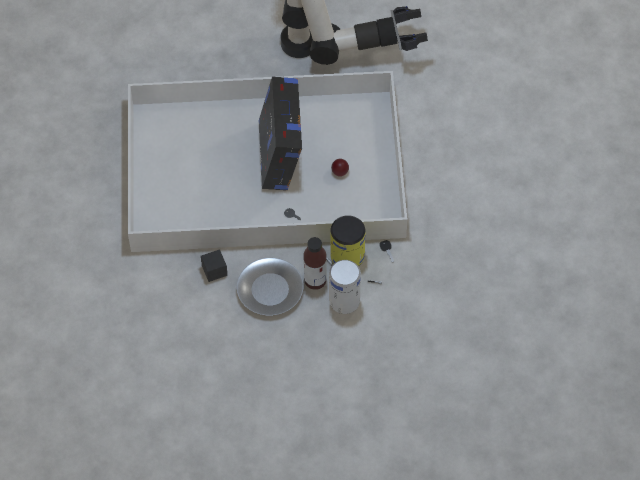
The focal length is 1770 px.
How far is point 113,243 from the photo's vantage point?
12.651 feet

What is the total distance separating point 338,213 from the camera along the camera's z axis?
3.889 m

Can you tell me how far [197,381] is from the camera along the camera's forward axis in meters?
3.677

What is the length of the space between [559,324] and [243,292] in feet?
2.214

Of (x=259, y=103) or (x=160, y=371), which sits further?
(x=259, y=103)

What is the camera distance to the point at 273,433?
361.3 cm

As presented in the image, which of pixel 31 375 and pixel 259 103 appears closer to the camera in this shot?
pixel 31 375

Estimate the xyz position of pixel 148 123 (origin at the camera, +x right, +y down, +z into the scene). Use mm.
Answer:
(-390, -265, 4021)

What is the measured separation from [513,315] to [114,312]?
849 millimetres

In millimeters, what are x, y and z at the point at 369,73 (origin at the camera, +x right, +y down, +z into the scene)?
(112, -377, 4001)

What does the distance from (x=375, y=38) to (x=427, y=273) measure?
57.1 centimetres

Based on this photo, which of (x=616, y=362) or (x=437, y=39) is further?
(x=437, y=39)

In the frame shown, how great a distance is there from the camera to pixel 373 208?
12.781 feet

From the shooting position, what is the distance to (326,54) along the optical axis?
13.136 feet

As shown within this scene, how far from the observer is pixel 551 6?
165.18 inches

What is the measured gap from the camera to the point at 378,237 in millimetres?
3850

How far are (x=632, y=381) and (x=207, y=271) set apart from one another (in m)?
0.923

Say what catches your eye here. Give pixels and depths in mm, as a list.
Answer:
- can (348, 239): 3728 mm
- box (280, 133): 3795 mm
